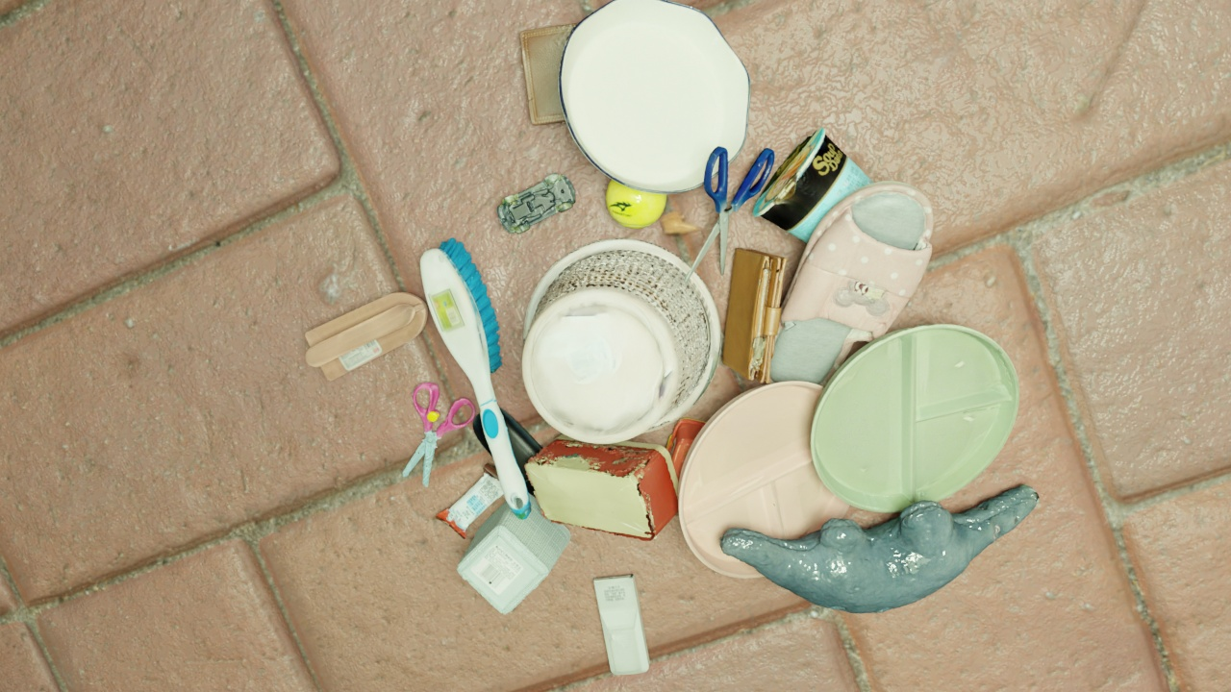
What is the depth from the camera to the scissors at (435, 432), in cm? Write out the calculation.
Edge pixels: (467, 398), (425, 487)
True size parallel to the image plane ≈ 11.8 cm
Apparent size = sqrt((467 - 425)^2 + (487 - 398)^2) = 98 px
Focal length ≈ 880 px
Distance = focal length * true size / apparent size = 880 * 11.8 / 98 = 106.0 cm
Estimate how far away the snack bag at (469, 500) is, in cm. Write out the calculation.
Edge pixels: (493, 466), (439, 520)
True size parallel to the image plane ≈ 9.0 cm
Apparent size = sqrt((493 - 439)^2 + (520 - 466)^2) = 76 px
Distance = focal length * true size / apparent size = 880 * 9.0 / 76 = 104.2 cm
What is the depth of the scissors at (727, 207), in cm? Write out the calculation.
Edge pixels: (715, 148), (689, 280)
True size parallel to the image plane ≈ 14.1 cm
Apparent size = sqrt((715 - 689)^2 + (280 - 148)^2) = 135 px
Distance = focal length * true size / apparent size = 880 * 14.1 / 135 = 91.9 cm
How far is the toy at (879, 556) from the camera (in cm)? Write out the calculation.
Edge pixels: (721, 548), (1038, 500)
True size parallel to the image plane ≈ 34.7 cm
Apparent size = sqrt((1038 - 721)^2 + (548 - 500)^2) = 321 px
Distance = focal length * true size / apparent size = 880 * 34.7 / 321 = 95.1 cm
